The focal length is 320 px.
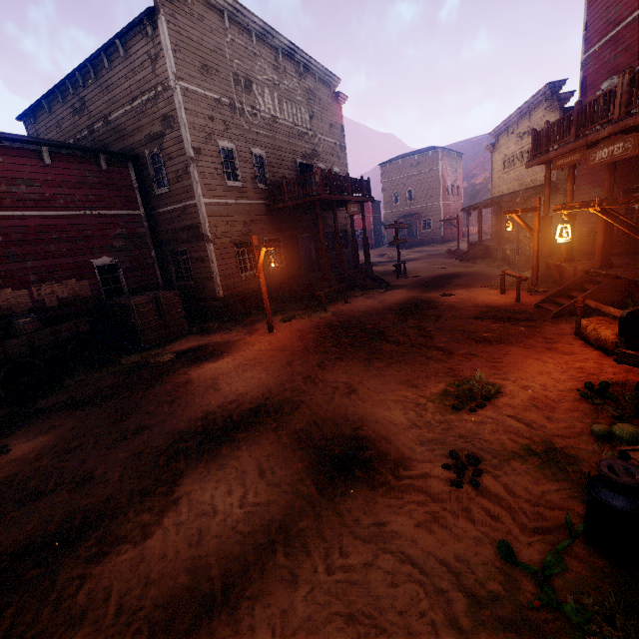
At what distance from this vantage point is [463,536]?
3217 mm

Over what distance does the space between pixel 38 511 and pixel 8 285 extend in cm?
873

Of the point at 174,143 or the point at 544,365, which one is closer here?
the point at 544,365

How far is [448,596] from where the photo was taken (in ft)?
8.92

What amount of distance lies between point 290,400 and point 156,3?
546 inches

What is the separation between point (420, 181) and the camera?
131 ft

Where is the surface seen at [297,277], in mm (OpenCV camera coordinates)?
(-1259, -2378, 17906)

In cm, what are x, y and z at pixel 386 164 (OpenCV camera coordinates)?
(888, -2045, 4209)

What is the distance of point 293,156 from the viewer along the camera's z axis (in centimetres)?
1739

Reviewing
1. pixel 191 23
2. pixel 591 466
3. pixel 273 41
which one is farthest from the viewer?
pixel 273 41

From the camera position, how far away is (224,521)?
379 cm

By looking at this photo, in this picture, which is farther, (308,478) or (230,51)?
(230,51)

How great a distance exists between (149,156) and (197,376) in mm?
10134

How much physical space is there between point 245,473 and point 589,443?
466 centimetres

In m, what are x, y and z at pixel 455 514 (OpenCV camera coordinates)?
(1.48, 2.12, 3.47)

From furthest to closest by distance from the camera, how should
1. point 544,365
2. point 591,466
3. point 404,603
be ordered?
1. point 544,365
2. point 591,466
3. point 404,603

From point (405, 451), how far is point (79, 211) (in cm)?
1324

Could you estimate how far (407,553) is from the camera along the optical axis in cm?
313

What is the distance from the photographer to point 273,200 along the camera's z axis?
15.4 m

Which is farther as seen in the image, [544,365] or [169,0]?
[169,0]

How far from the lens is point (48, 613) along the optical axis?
119 inches

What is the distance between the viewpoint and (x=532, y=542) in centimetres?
305

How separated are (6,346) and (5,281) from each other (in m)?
3.34
